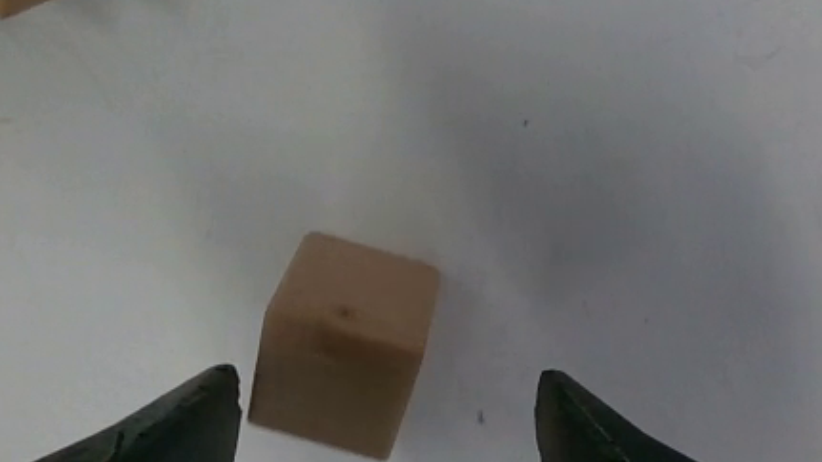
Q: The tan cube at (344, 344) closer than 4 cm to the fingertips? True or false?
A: true
